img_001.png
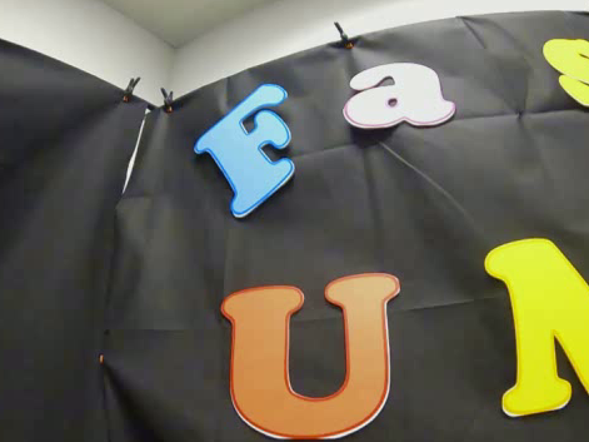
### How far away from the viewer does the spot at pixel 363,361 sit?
53.9 cm

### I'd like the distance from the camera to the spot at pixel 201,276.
71.5 cm

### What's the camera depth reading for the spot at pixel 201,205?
81.6 cm

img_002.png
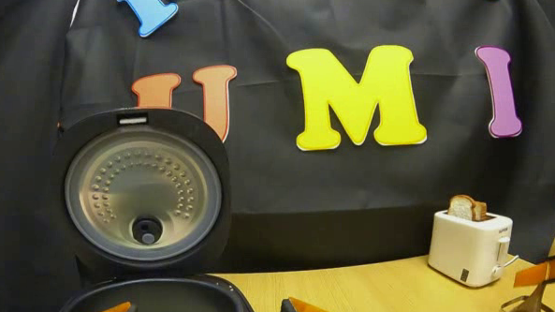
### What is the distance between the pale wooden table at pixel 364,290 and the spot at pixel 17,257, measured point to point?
92.6 cm

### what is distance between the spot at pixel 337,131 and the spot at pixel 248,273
46.1 cm

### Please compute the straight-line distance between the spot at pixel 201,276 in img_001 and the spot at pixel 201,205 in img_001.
18.4 cm

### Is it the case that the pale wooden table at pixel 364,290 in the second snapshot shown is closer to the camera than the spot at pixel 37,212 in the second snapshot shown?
yep

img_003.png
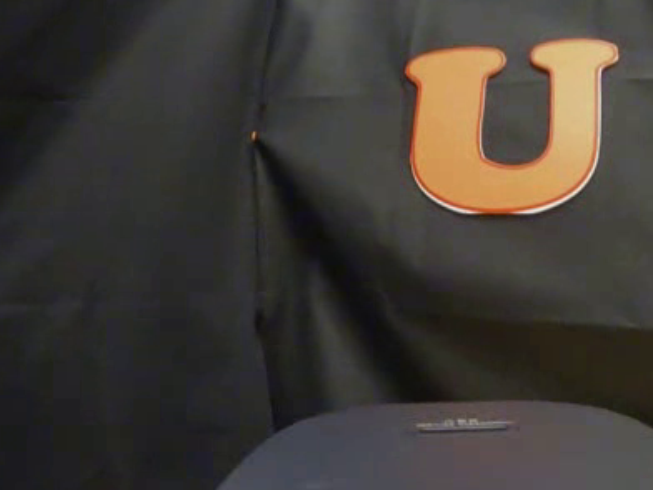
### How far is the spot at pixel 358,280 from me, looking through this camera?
75.5 cm

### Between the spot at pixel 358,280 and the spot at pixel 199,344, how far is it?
28.6 cm

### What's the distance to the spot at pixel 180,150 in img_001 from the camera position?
93.6 cm

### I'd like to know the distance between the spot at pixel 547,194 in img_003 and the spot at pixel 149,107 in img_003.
62.4 cm

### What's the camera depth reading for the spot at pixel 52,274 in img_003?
71.8 cm

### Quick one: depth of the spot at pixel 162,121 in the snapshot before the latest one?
28.3 cm

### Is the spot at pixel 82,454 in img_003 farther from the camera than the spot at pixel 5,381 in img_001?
yep

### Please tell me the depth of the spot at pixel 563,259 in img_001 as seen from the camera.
48.7 cm

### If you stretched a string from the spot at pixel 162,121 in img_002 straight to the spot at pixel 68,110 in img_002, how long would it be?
70.1 cm

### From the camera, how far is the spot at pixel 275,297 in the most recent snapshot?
83.7 cm

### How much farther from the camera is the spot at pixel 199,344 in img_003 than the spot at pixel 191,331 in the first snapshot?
17.0 cm

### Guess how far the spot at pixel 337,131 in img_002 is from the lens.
70.3 cm

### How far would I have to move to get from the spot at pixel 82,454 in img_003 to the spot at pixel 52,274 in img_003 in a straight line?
30.5 cm

